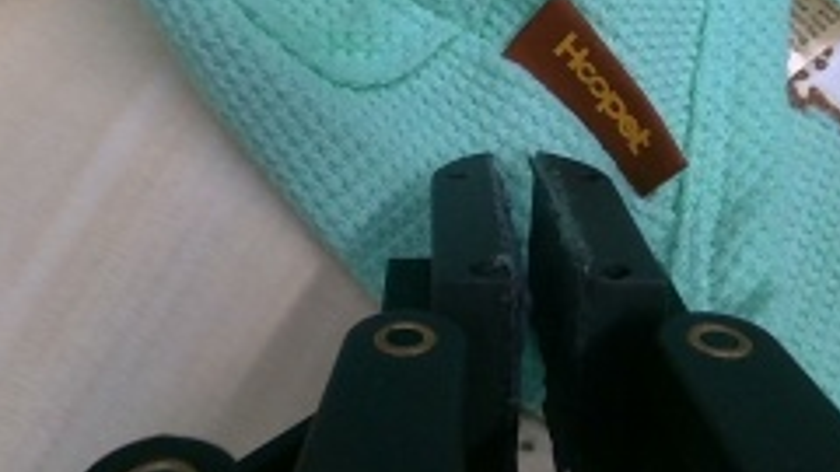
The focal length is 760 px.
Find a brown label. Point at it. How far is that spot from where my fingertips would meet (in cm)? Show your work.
Where the fingertips would meet: at (517, 215), depth ≈ 11.2 cm
Brown label: at (596, 96), depth ≈ 9.7 cm
Forward = object depth - fingertip depth = 9.7 - 11.2 = -1.5 cm
Right of the fingertips ≈ 0.9 cm
Down from the fingertips ≈ -1.6 cm
Distance = sqrt(forward^2 + right^2 + down^2) = sqrt((-1.5)^2 + 0.9^2 + (-1.6)^2) = 2.4 cm
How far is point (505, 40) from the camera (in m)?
0.099
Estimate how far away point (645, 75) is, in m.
0.097
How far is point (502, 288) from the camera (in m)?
0.073
